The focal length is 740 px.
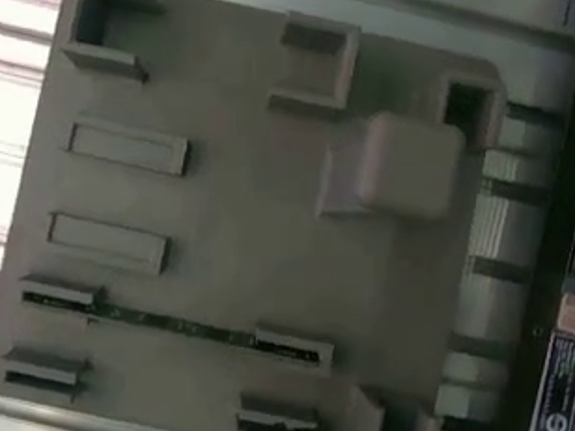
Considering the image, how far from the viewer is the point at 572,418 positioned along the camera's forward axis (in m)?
0.345

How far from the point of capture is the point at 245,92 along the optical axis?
1.159ft

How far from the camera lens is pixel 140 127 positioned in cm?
34.1

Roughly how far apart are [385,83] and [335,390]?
0.492ft

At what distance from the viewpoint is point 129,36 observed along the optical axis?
1.145 ft

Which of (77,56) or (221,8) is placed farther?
(221,8)

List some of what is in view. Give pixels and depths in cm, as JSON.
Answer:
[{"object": "ram", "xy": [180, 327], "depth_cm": 34.9}, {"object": "tray", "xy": [228, 183], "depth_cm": 35.3}]

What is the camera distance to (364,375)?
14.22 inches

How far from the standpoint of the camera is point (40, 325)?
0.346m

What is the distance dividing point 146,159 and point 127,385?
0.107 metres

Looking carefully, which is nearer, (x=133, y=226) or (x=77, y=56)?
(x=77, y=56)

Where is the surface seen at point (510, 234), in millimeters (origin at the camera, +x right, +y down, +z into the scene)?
(110, 9, 374)

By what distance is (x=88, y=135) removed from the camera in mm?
339

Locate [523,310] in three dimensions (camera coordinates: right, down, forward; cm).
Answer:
(11.5, 4.6, 37.3)

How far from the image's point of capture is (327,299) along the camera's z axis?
0.359 metres

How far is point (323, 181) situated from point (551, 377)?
14.1cm

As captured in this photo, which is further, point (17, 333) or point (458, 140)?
point (17, 333)

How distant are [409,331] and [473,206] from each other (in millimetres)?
68
